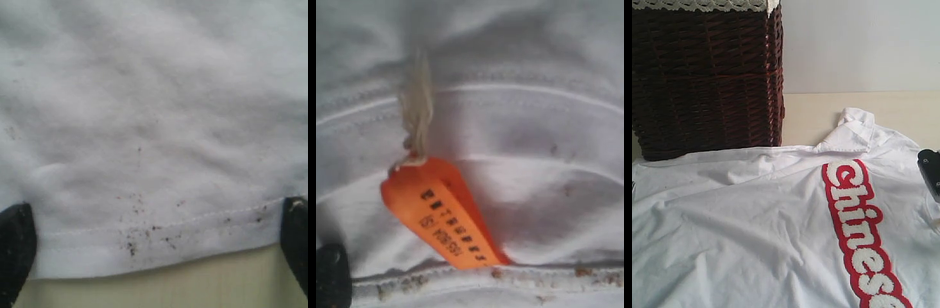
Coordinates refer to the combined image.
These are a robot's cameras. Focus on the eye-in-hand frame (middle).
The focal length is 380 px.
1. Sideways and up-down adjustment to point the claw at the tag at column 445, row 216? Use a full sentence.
The end effector points straight at the tag at column 445, row 216 after shifting 0.014m to the left and 0.030m up.
